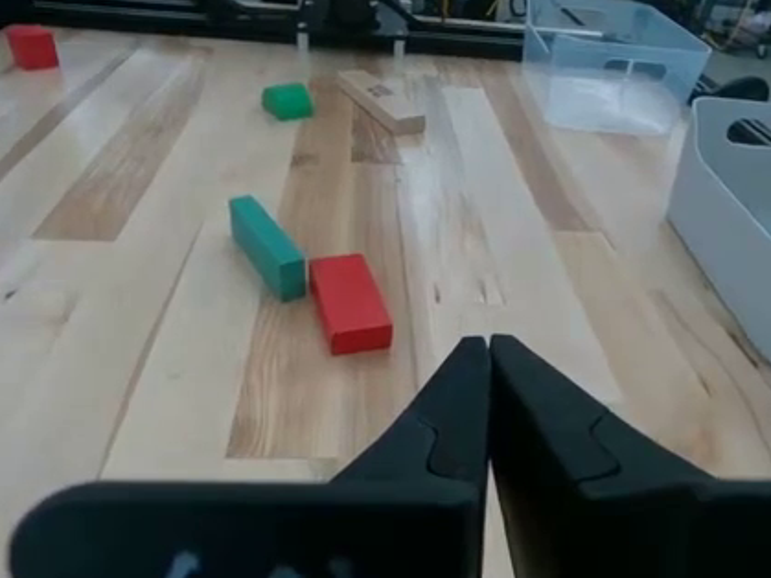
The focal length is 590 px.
To grasp the red block @ (352, 310), what opening width is needed?
1.3 in
Please report the distance between the lens and the red block @ (352, 310).
11.4 in
i need the depth for the small green block @ (286, 98)
19.7 in
